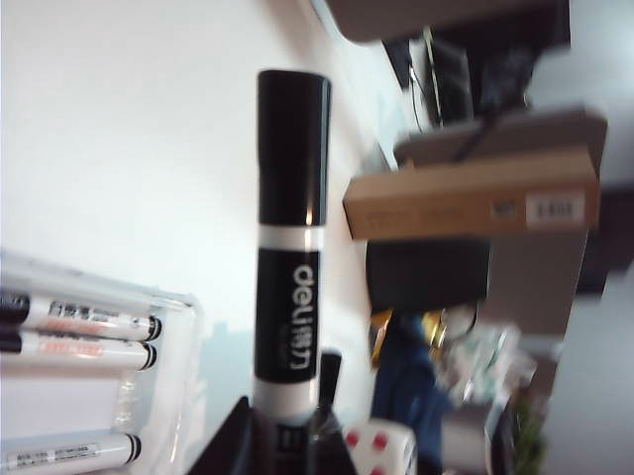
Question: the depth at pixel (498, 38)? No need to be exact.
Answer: Close to 70 in.

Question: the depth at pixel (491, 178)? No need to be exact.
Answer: Close to 21 in.

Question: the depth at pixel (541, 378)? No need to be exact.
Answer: Close to 77 in.

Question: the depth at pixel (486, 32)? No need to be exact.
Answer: Close to 70 in.

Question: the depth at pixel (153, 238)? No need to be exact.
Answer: Close to 11 in.

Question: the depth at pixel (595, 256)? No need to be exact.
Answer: Close to 52 in.

